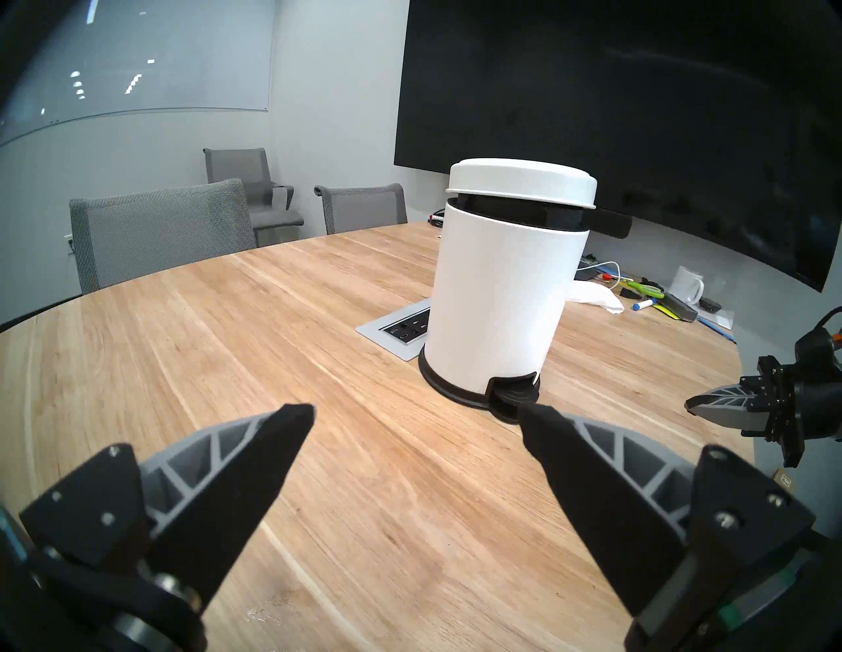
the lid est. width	3 cm
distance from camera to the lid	29 cm
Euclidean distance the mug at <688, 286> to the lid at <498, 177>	93 cm
